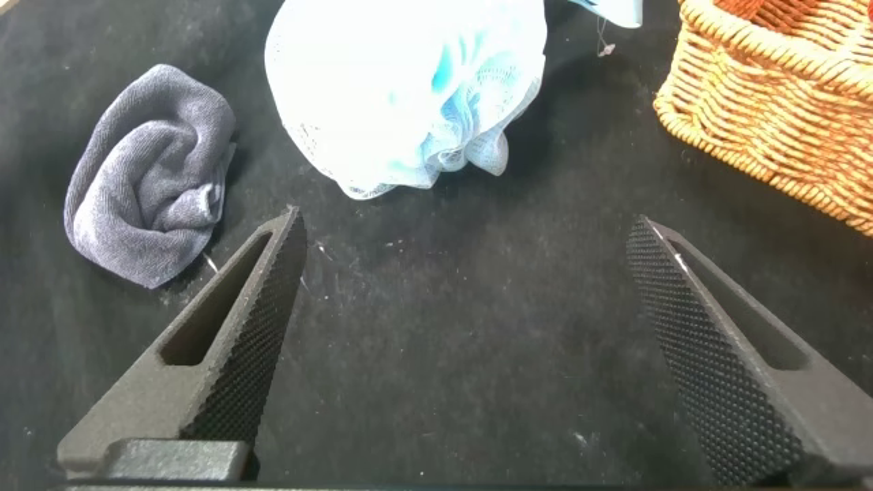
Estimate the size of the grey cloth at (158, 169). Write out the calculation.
Real size: about 12.5 cm
Edge pixels: (111, 270), (199, 84)
Size in pixels = sqrt((199 - 111)^2 + (270 - 84)^2) = 206 px
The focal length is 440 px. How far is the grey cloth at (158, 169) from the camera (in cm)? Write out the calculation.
Depth = focal length * real size / size in pixels = 440 * 12.5 / 206 = 26.7 cm
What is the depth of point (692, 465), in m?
0.162
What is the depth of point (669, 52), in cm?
24.0
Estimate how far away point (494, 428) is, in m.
0.187
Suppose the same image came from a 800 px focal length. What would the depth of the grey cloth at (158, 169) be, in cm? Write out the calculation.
Depth = focal length * real size / size in pixels = 800 * 12.5 / 206 = 48.5 cm
